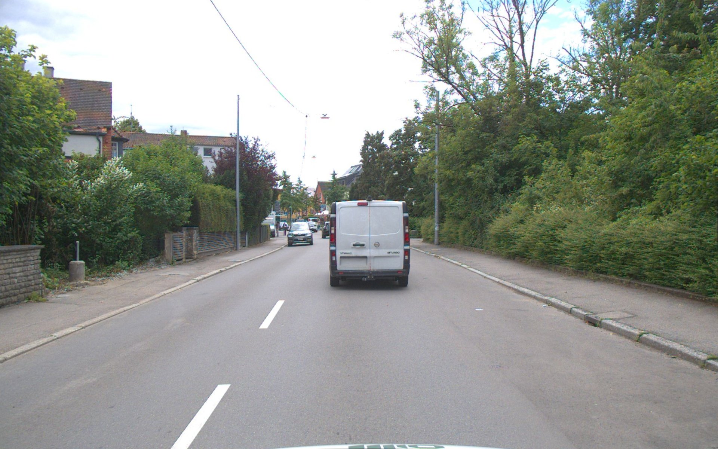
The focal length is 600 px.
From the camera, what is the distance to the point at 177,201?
21953 mm

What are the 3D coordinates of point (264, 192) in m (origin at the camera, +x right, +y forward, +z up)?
(-6.43, 38.76, 1.73)

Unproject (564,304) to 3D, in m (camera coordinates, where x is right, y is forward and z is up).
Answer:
(3.77, 11.42, -1.51)

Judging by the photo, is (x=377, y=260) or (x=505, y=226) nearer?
(x=377, y=260)

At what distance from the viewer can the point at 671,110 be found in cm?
1388

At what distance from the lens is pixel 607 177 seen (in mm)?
15099

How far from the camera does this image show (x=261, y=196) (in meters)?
38.8

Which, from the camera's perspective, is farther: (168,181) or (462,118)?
(462,118)

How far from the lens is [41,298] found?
38.0ft

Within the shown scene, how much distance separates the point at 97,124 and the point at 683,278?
35.5m

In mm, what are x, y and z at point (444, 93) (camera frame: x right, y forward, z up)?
(4358, 32917, 6615)

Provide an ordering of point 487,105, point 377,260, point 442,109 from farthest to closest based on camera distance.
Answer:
point 442,109 > point 487,105 > point 377,260

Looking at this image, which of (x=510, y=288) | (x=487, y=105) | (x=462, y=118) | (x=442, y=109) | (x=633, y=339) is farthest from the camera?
(x=442, y=109)

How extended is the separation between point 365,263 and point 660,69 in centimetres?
920

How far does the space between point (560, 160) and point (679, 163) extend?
1298 cm

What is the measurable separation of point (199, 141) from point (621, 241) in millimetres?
53215

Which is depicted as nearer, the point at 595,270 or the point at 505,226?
the point at 595,270

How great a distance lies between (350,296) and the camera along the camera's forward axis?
41.1ft

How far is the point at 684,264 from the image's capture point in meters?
11.2

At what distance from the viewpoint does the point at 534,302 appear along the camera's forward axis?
12.0 meters

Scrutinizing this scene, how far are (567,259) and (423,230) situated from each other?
1112 inches

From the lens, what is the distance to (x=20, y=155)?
1205cm

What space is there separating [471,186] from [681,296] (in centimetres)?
1895
